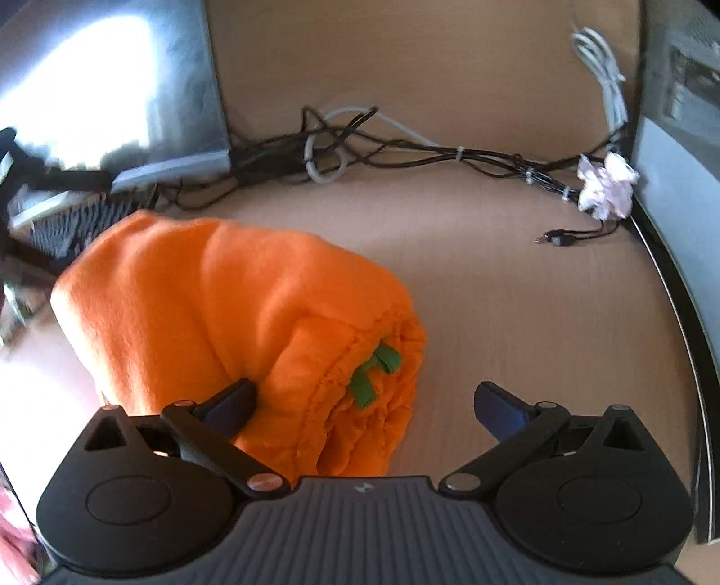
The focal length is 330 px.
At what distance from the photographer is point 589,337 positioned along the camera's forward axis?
22.5cm

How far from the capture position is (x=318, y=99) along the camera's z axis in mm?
392

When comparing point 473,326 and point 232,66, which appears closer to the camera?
point 473,326

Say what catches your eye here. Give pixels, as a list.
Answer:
- orange garment [234,315]

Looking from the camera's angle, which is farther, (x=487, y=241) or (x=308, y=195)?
(x=308, y=195)

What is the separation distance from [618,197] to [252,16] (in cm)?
49.0

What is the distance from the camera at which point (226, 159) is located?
0.834ft

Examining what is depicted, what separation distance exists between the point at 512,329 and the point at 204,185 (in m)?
0.428

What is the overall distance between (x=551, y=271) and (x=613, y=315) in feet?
0.233

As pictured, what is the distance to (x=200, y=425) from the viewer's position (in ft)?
0.247

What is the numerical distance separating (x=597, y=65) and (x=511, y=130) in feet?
0.491

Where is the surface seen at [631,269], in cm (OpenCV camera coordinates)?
(26.2, -2.5, 25.4)

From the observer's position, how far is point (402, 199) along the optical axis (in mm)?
362

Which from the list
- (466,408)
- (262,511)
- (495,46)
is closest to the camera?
(262,511)

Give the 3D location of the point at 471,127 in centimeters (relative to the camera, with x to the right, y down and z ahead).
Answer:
(13.5, -21.1, 37.2)

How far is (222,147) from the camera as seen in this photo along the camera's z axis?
25.1 cm

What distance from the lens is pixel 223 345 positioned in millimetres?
127

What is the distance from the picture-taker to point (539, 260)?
282 mm
